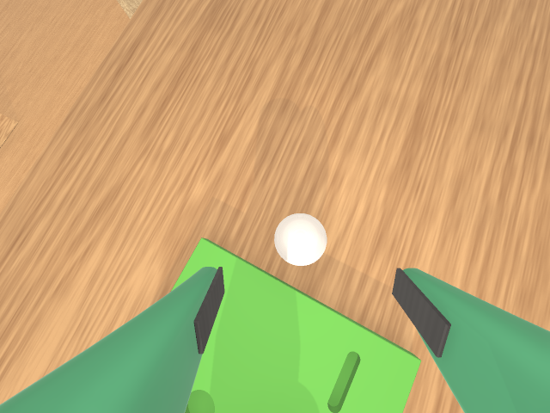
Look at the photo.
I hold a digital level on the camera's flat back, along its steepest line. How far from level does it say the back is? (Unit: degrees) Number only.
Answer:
15
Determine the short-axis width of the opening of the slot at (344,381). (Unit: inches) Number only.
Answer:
0.4
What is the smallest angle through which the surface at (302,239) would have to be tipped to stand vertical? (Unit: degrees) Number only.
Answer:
82
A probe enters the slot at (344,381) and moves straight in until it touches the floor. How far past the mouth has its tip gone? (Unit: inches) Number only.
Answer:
0.3
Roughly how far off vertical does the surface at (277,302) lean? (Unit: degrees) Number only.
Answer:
90
